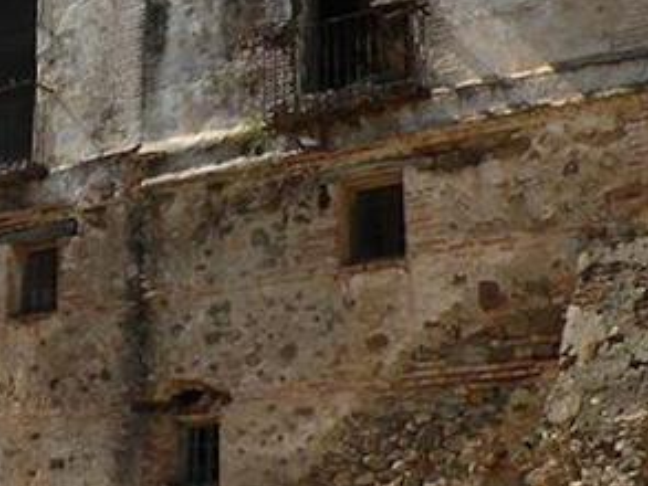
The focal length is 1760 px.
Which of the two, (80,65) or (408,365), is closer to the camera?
(408,365)

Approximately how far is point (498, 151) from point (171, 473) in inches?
172

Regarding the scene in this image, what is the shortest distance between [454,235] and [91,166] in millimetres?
4388

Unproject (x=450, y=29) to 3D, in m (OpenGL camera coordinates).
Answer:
(1.15, 1.96, -16.45)

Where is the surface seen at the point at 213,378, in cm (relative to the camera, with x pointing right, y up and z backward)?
(-105, -129, -1669)

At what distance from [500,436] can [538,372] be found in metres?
0.62

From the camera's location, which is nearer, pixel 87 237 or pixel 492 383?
pixel 492 383

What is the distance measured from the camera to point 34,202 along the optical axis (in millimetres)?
18524

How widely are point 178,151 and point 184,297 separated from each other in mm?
1552

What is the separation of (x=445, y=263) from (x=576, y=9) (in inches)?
98.6

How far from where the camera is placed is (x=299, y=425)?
1611 cm

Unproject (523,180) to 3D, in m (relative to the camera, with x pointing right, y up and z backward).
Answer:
(1.71, 0.55, -15.58)

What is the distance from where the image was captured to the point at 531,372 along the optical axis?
15048 mm

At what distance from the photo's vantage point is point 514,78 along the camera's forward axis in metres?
15.9

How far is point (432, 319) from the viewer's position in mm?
15662

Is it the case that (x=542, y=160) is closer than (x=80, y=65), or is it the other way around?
(x=542, y=160)

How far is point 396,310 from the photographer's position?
15.9 metres

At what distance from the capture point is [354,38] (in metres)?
17.5

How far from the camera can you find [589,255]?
15.0 m

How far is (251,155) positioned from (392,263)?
6.67 feet

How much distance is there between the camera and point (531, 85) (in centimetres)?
1576
